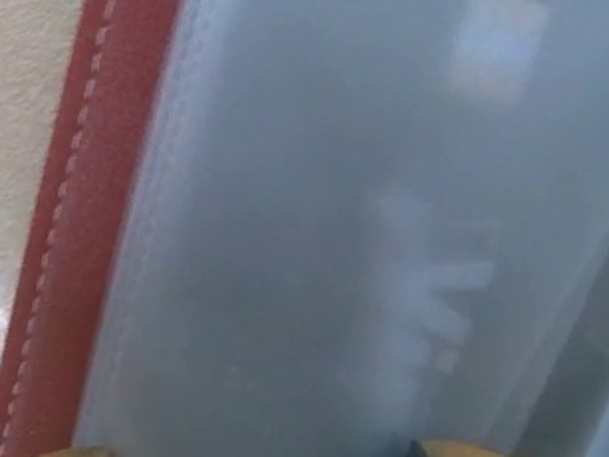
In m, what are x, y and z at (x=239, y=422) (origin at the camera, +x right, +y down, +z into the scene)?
(-0.007, 0.022, 0.089)

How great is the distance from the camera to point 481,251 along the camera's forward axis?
3.43 inches

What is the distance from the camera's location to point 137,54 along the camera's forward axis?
3.36 inches

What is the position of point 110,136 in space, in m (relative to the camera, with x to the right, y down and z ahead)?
(-0.022, -0.010, 0.087)

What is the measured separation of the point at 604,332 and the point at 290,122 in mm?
42

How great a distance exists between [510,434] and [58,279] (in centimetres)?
5.6

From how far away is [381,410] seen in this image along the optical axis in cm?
9.0

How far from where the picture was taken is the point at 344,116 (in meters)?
0.083

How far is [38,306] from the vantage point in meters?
0.092

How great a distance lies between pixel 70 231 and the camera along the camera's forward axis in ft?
0.296

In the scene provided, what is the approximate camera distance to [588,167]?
8.5cm

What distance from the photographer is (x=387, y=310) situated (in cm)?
8.8

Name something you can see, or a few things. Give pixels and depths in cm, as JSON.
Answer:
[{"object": "dark card", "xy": [465, 283], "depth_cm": 8.8}]

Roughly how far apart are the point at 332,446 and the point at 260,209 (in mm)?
28
